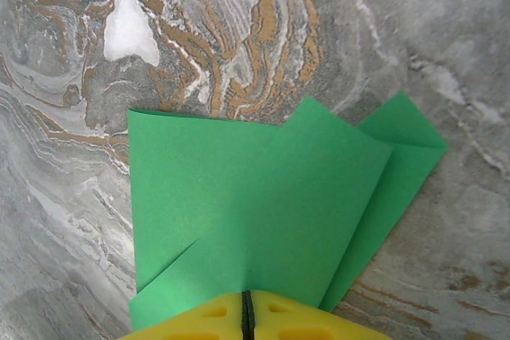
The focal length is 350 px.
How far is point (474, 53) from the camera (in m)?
0.06
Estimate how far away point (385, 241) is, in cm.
7.2
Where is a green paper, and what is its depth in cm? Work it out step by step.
Location: (277, 239)
Endpoints: (225, 206), (325, 291)
Apparent size = sqrt((325 - 225)^2 + (291 - 206)^2) = 131 px
Real size ≈ 3.1 cm
Depth = focal length * real size / apparent size = 350 * 3.1 / 131 = 8.3 cm
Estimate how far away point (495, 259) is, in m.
0.06
